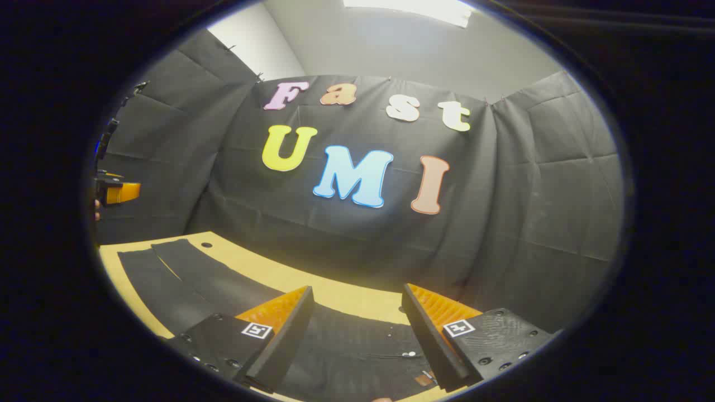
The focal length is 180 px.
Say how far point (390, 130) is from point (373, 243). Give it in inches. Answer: ~24.9 inches
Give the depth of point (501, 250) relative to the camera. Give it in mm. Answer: ~558 millimeters
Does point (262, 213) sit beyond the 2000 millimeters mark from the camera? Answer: no
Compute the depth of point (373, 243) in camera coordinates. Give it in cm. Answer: ~78.0 centimeters
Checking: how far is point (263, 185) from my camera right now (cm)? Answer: ~85.2 centimeters
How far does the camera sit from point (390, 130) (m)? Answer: ~0.828 meters
